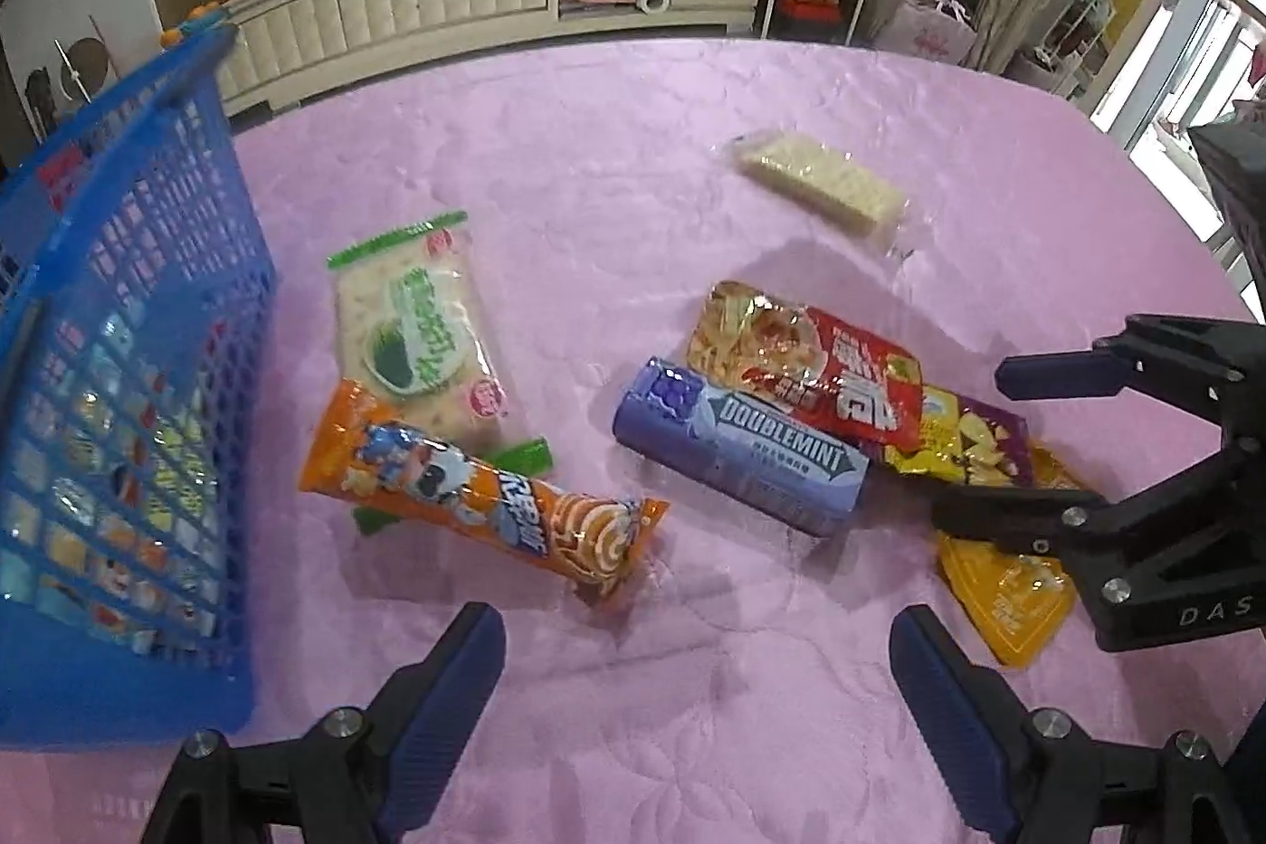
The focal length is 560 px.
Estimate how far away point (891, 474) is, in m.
0.189
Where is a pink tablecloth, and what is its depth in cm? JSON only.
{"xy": [685, 754], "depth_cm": 14.2}
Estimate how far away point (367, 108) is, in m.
0.276
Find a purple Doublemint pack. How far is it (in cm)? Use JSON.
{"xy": [738, 447], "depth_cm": 16.2}
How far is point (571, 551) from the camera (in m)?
0.145
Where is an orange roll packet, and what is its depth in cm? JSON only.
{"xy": [477, 497], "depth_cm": 14.0}
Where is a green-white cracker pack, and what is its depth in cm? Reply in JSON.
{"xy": [423, 338], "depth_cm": 17.8}
